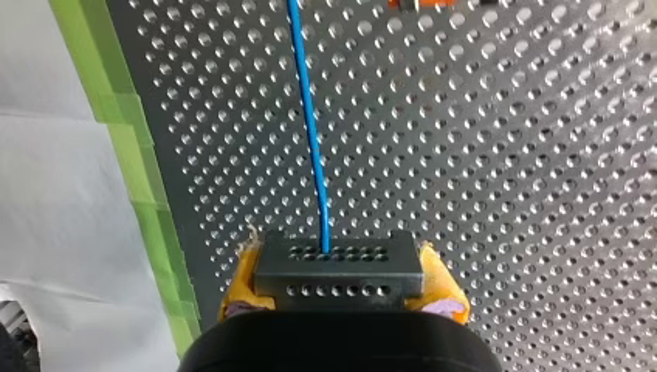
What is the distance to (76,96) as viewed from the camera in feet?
1.317

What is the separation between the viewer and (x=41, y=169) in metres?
0.462

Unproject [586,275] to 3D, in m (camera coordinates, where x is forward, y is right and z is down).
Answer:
(0.375, 0.205, 0.061)

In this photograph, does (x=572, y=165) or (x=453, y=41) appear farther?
(x=572, y=165)

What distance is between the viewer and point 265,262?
0.116 metres

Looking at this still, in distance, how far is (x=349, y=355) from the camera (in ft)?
0.250

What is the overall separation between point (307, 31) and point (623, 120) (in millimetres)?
218

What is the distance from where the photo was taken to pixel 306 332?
8.1cm

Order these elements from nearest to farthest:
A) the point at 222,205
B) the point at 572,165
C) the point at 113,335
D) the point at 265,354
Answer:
the point at 265,354 → the point at 572,165 → the point at 222,205 → the point at 113,335

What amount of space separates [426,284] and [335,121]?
9.97 inches

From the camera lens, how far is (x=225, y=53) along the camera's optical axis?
1.143ft

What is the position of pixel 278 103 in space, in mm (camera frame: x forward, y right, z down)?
(360, -40, -74)

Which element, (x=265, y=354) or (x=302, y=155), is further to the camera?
(x=302, y=155)

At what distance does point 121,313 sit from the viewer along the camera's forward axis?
1.823 feet

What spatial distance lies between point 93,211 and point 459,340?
18.62 inches

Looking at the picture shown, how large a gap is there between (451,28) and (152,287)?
403 millimetres

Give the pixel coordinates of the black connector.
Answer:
[333, 256]

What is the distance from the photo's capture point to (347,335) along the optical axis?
0.080 meters

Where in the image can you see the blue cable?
[310, 117]
